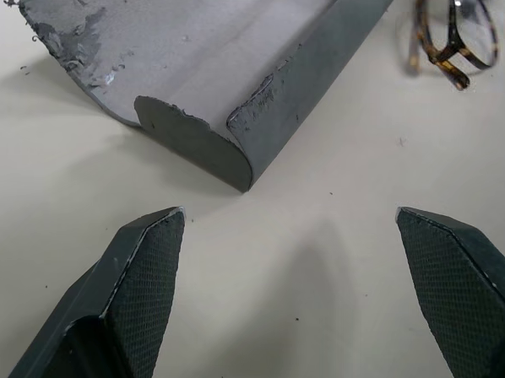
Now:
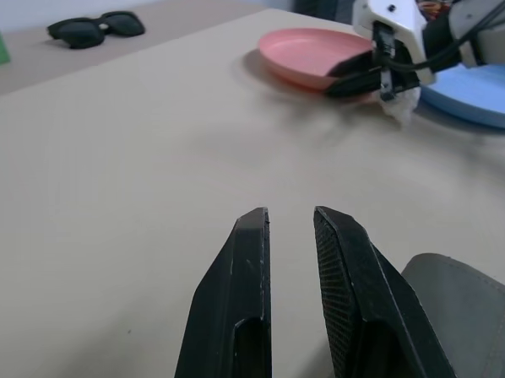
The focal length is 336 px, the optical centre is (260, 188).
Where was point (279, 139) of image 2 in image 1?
out of view
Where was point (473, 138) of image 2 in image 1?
out of view
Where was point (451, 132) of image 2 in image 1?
out of view
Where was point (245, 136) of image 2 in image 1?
out of view
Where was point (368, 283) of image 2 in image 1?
on the gripper
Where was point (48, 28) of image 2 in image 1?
out of view
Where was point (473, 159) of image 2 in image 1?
out of view
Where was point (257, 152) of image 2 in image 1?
out of view
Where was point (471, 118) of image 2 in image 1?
out of view
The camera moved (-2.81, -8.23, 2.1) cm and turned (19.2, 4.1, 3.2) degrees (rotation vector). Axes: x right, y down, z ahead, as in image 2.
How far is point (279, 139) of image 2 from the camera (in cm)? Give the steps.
Same point in image 1: out of view, so can't triangulate
Depth by eye ≈ 30.8 cm
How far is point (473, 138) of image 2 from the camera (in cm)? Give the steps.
Same point in image 1: out of view, so can't triangulate
Depth by eye ≈ 32.6 cm
